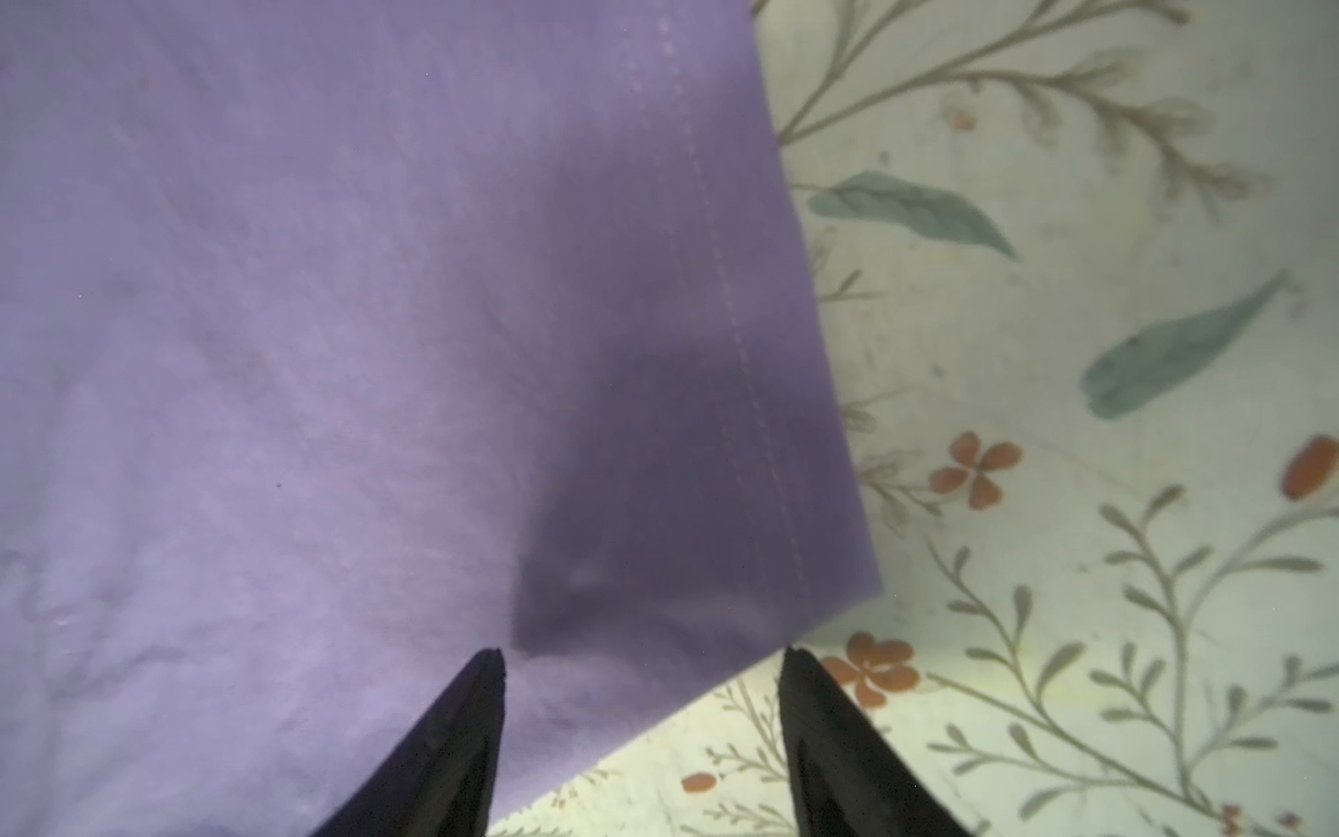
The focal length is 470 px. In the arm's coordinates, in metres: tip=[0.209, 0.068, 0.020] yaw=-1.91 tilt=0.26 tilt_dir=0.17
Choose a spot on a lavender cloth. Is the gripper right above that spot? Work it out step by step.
Lavender cloth: at (415, 388)
Where the gripper would land: (649, 631)
Gap right in the picture ≈ -0.048 m
Gap up in the picture ≈ 0.053 m
Picture right, in the arm's axes = (cos(yaw), sin(yaw)) = (cos(-1.91), sin(-1.91)) = (-0.333, -0.943)
Picture up, in the arm's axes = (-sin(yaw), cos(yaw)) = (0.943, -0.333)
Move = gap right × picture right + gap up × picture up = -0.048 × (-0.333, -0.943) + 0.053 × (0.943, -0.333) = (0.066, 0.028) m
Target = tip + move = (0.209, 0.068) + (0.066, 0.028) = (0.275, 0.096) m
Length of the move = √(0.066² + 0.028²) = 0.072 m
Lined up (within 0.02 m)? 0.072 ≥ 0.02, so no
